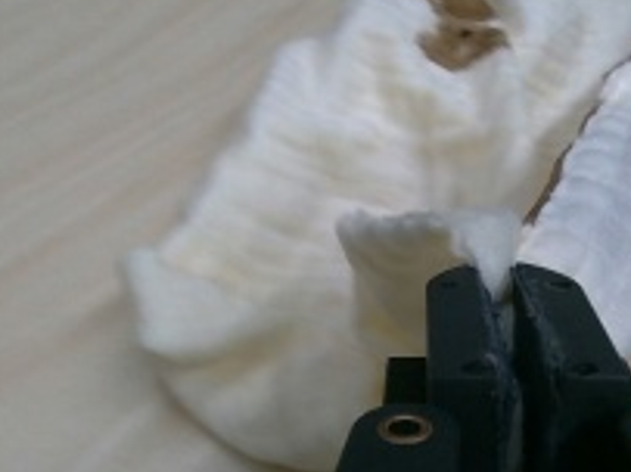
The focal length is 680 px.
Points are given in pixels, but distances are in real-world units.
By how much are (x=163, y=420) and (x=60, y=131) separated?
0.111m

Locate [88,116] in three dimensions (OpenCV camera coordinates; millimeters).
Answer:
(-73, -39, 244)

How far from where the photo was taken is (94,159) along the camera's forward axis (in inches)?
9.14

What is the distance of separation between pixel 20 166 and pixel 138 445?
0.104m

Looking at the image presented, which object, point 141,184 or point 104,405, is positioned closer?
point 104,405

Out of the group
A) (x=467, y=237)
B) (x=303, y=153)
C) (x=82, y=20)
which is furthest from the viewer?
(x=82, y=20)

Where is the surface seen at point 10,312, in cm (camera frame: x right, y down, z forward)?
(-8.0, 2.1, 19.7)

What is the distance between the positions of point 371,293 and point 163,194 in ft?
0.299

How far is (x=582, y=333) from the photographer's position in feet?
0.267

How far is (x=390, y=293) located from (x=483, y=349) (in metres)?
0.071

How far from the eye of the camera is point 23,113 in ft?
0.804

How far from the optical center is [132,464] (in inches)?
6.67

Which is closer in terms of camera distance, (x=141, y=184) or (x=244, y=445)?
(x=244, y=445)

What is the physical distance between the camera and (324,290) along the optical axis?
183 millimetres

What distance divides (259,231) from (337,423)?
61mm

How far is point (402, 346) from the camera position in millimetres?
156

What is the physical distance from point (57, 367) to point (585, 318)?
0.145 meters

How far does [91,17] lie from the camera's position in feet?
0.916

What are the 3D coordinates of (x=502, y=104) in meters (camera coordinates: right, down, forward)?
(0.058, -0.041, 0.204)

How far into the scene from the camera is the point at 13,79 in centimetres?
25.5

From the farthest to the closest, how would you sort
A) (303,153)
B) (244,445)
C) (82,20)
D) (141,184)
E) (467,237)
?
(82,20) > (141,184) > (303,153) > (244,445) > (467,237)

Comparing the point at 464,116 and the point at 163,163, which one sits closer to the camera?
the point at 464,116

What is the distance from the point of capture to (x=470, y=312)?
9.0cm
